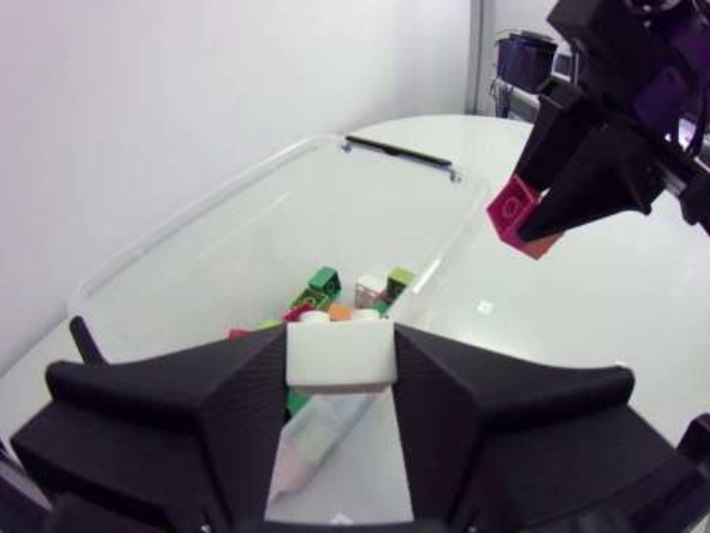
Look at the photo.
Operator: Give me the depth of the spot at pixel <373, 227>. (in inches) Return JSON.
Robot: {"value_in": 13.5}
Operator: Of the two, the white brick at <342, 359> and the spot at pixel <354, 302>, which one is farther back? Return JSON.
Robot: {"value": "spot at pixel <354, 302>"}
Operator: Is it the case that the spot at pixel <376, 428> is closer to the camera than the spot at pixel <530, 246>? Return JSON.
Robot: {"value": false}
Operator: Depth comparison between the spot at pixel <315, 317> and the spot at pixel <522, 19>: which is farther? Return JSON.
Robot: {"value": "spot at pixel <522, 19>"}
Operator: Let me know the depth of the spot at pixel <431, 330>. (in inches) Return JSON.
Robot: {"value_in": 14.1}
